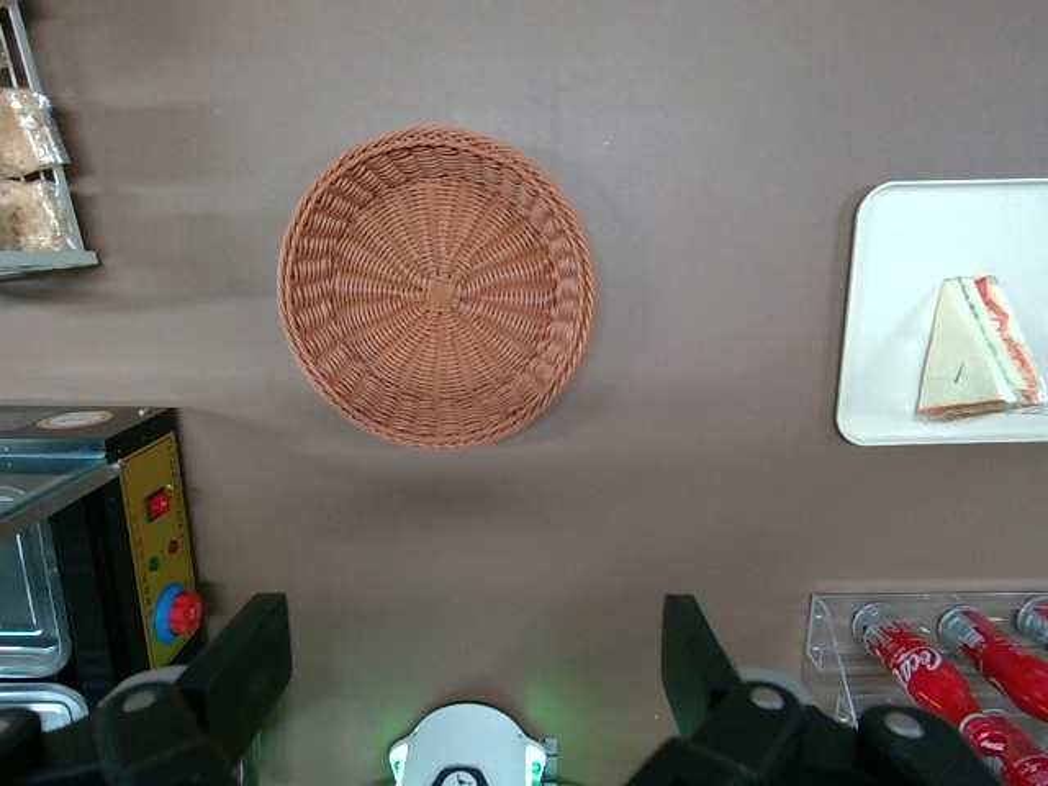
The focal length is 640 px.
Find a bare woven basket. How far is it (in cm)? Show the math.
Position in the image: (438, 298)
Endpoints: (437, 126), (437, 447)
Apparent size = 447 - 126 = 321 px
Physical size ≈ 29.0 cm
Distance from the camera = focal length · physical size / apparent size = 640 · 29.0 / 321 = 57.8 cm
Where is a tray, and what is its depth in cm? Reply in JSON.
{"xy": [926, 233], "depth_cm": 62.1}
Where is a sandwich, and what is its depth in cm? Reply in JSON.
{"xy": [980, 372], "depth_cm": 57.9}
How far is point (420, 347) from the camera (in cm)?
63.6
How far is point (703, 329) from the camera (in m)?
0.646
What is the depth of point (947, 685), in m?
0.613
